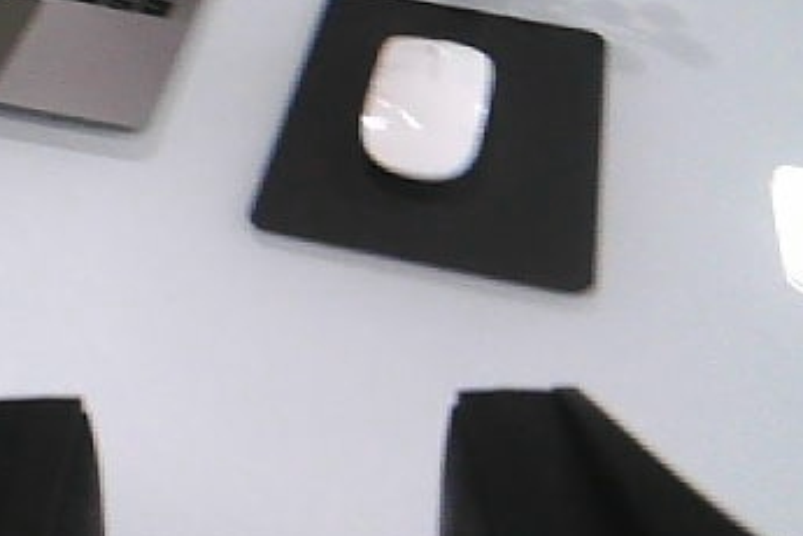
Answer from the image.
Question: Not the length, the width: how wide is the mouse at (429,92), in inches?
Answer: The mouse at (429,92): about 2.4 in.

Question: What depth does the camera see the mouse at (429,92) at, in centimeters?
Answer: About 57.7 cm from the camera.

